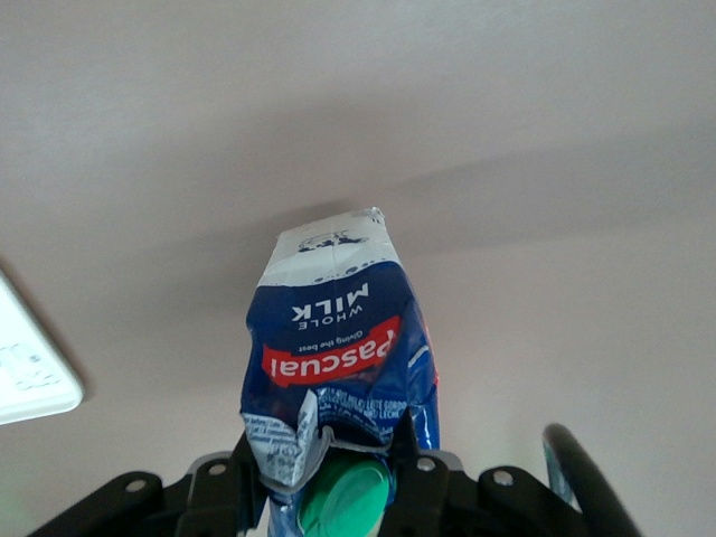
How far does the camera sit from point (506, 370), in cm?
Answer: 47.3 cm
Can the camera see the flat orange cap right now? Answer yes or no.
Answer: No
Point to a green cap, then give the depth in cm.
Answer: (341, 505), 12.1 cm
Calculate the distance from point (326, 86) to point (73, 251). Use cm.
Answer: 31.1 cm
